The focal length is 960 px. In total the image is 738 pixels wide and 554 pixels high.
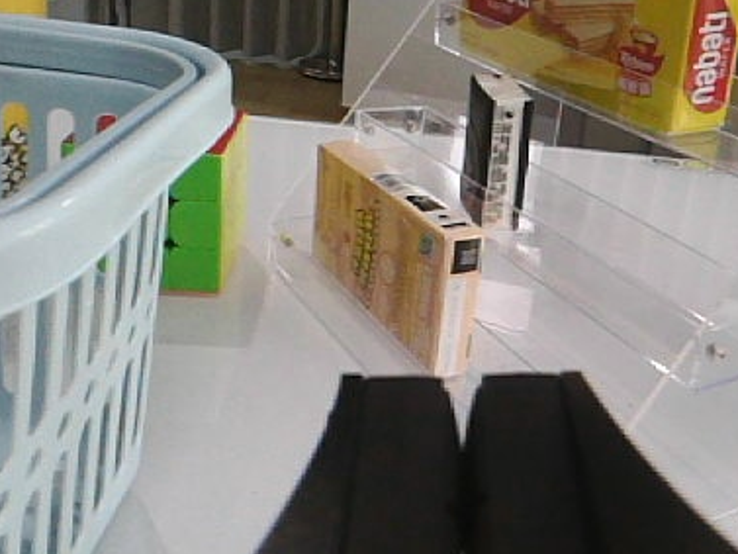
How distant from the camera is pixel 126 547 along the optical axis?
39.8 centimetres

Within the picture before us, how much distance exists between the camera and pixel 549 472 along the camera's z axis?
0.313 ft

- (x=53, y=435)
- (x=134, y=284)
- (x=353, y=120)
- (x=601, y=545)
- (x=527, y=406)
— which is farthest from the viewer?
(x=353, y=120)

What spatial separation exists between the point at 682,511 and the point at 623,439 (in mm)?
13

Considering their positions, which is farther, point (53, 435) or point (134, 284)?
point (134, 284)

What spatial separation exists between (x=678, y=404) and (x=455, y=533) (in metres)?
0.459

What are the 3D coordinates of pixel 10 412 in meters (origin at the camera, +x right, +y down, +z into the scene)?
(-0.091, 0.034, 0.262)

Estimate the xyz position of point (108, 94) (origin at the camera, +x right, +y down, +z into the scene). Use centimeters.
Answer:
(-10.2, -7.2, 38.6)

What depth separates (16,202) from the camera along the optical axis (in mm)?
226

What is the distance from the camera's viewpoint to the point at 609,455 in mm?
94

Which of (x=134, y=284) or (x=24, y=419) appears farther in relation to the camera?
(x=134, y=284)

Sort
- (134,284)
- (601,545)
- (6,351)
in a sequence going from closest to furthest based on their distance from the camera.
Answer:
(601,545)
(6,351)
(134,284)

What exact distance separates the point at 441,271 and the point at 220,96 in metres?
0.181

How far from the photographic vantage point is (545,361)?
1.734 ft

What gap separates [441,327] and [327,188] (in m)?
0.140

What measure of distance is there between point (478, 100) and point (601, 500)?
43.4 cm

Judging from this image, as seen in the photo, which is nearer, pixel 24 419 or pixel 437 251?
pixel 24 419

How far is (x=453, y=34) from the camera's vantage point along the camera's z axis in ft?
1.963

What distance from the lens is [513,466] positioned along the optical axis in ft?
0.315

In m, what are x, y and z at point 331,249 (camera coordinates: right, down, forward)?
(-0.023, -0.017, 0.596)

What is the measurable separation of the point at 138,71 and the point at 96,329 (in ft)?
0.373

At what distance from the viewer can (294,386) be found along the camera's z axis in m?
0.507

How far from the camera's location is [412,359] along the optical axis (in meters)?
0.524
